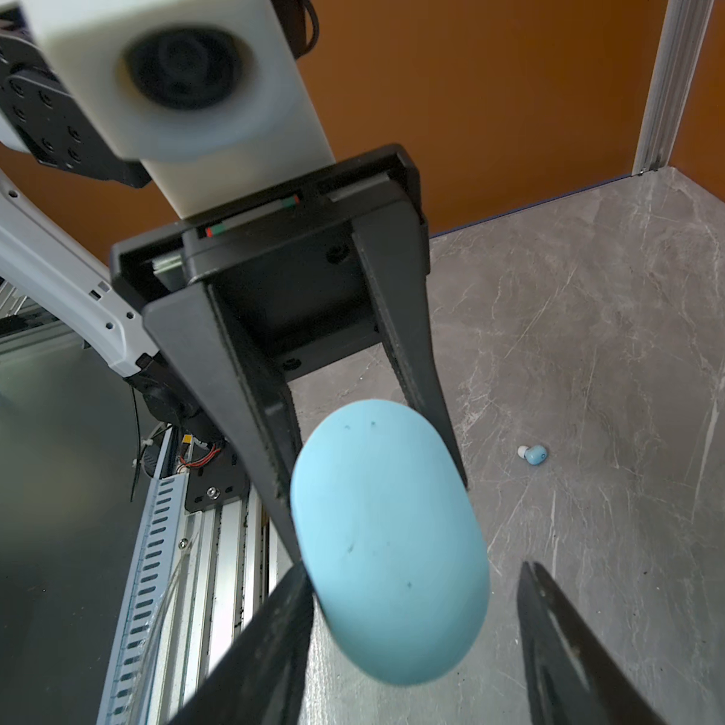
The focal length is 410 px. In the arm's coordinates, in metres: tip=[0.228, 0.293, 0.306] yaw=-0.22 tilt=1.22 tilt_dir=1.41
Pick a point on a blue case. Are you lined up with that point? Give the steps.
Blue case: pixel (388, 539)
Going straight down, the gripper lands at: (411, 583)
Gap right in the image ≈ -0.002 m
Gap up in the image ≈ 0.005 m
Image right, in the arm's axes = (cos(yaw), sin(yaw)) = (cos(-0.22), sin(-0.22)) = (0.976, -0.218)
Image up, in the arm's axes = (-sin(yaw), cos(yaw)) = (0.218, 0.976)
Move = gap right · image right + gap up · image up = -0.002 · (0.976, -0.218) + 0.005 · (0.218, 0.976) = (-0.001, 0.005) m
New position = tip + move = (0.228, 0.293) + (-0.001, 0.005) = (0.227, 0.298) m
Length of the move = √((-0.001)² + 0.005²) = 0.005 m
Lined up (within 0.02 m)? 0.005 < 0.02, so yes
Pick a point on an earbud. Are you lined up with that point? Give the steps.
Earbud: pixel (533, 454)
Going straight down, the gripper lands at: (411, 583)
Gap right in the image ≈ 0.080 m
Gap up in the image ≈ 0.177 m
Image right, in the arm's axes = (cos(yaw), sin(yaw)) = (cos(-0.22), sin(-0.22)) = (0.976, -0.218)
Image up, in the arm's axes = (-sin(yaw), cos(yaw)) = (0.218, 0.976)
Move = gap right · image right + gap up · image up = 0.080 · (0.976, -0.218) + 0.177 · (0.218, 0.976) = (0.117, 0.155) m
New position = tip + move = (0.228, 0.293) + (0.117, 0.155) = (0.345, 0.448) m
Length of the move = √(0.117² + 0.155²) = 0.194 m
Lined up (within 0.02 m)? 0.194 ≥ 0.02, so no
